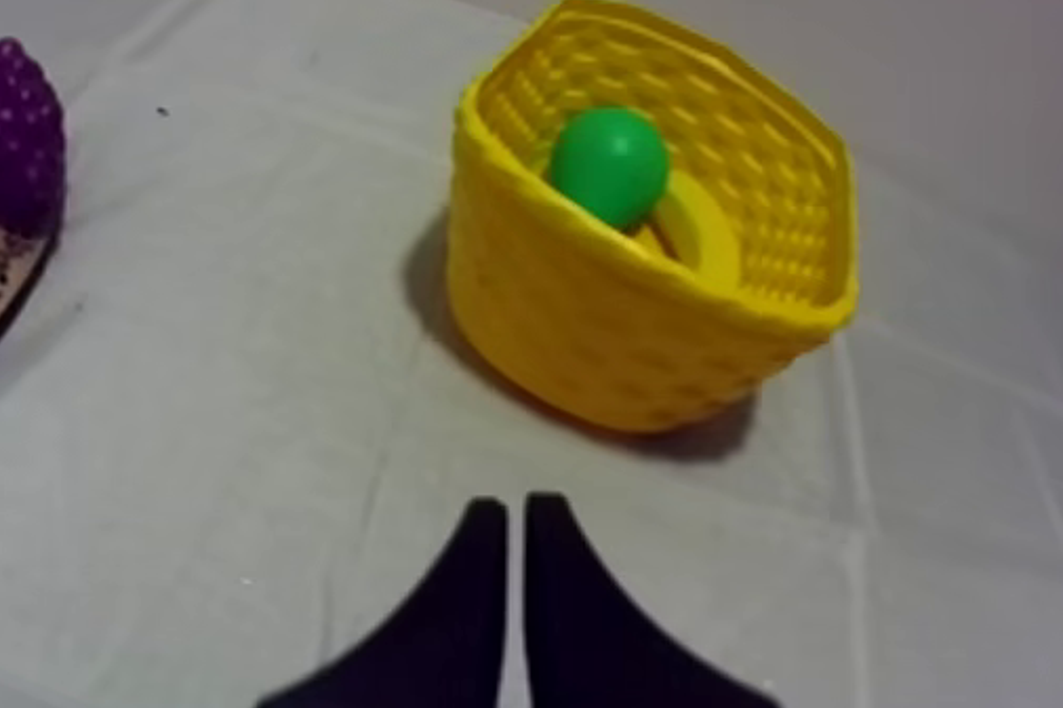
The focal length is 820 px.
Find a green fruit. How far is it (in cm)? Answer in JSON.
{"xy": [609, 165], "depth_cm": 41.3}
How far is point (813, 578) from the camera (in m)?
0.34
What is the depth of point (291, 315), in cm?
33.6
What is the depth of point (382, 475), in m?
0.30
